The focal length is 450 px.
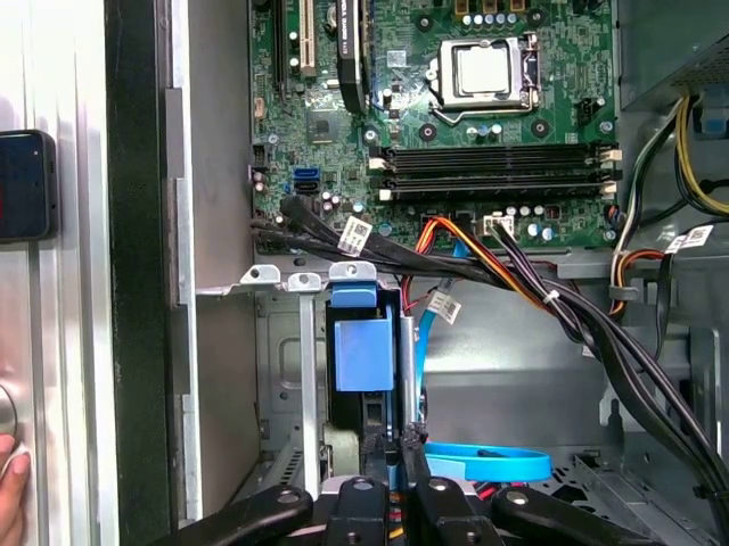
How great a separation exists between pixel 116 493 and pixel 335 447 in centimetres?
7.7

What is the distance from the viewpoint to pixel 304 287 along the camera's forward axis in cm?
16.5

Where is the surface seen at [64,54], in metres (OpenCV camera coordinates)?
(-0.224, -0.167, 0.332)

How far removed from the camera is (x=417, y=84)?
0.302m

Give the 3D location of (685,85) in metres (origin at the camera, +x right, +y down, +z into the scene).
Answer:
(0.192, -0.115, 0.267)

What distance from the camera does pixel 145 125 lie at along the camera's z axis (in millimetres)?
151

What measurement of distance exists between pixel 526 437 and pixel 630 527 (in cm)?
9.0

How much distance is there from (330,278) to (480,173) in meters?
0.172

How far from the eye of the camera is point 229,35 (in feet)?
0.886

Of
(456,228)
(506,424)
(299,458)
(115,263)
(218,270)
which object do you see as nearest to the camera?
(115,263)

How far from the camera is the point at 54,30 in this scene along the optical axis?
333 mm

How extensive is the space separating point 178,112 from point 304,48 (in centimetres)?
16.7

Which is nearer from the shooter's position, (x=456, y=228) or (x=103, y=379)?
(x=456, y=228)

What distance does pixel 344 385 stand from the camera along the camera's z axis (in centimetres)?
16.5

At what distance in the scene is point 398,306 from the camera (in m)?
0.178

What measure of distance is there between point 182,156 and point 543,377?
27.2 cm

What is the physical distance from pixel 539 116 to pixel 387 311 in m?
0.205

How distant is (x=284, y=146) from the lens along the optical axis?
306mm

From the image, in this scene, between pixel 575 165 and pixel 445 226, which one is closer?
pixel 445 226

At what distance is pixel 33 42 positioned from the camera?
334 mm

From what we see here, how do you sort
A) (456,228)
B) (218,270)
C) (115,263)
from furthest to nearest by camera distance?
(456,228) → (218,270) → (115,263)

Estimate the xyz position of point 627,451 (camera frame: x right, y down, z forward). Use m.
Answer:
(0.176, 0.116, 0.299)

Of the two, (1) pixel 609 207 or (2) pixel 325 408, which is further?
(1) pixel 609 207
